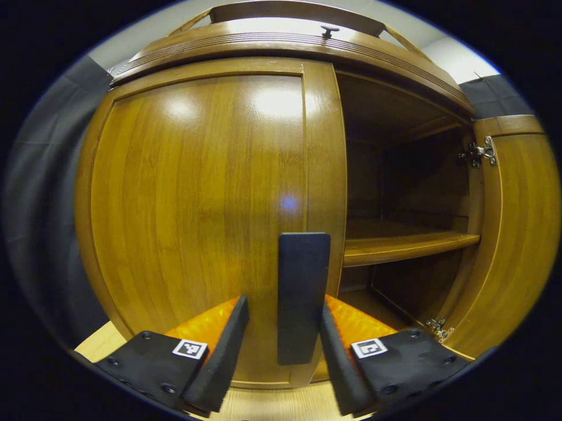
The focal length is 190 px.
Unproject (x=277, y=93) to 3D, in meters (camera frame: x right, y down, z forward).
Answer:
(-0.003, -0.108, 0.124)

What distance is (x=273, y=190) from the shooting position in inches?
5.18

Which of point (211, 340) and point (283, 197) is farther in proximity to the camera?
point (283, 197)

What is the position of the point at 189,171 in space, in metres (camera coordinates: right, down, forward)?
(-0.068, -0.033, 0.126)

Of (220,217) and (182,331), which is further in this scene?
(220,217)

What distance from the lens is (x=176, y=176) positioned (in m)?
0.12

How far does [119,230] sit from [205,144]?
0.12 meters

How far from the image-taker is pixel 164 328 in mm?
130

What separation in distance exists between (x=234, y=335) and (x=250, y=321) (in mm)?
61

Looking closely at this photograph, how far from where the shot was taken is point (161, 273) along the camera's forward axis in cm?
12.8

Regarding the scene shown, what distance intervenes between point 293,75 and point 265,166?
0.10 m

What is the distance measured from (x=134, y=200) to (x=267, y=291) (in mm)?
141

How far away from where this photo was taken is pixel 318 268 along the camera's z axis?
0.347 ft

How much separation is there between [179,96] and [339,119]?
0.14 metres

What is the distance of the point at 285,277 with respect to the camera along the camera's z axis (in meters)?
0.10

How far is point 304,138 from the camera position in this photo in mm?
130

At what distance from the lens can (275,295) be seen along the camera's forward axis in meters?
0.14

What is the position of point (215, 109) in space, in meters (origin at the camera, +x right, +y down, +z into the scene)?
(-0.052, -0.092, 0.122)

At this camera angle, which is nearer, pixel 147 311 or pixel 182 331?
pixel 182 331

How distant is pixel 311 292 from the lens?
0.346 feet

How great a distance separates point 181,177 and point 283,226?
8.7cm
